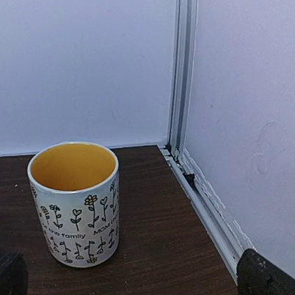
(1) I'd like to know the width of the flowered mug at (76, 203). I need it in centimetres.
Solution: 8.1 centimetres
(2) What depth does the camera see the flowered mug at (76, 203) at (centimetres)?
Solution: 20.1 centimetres
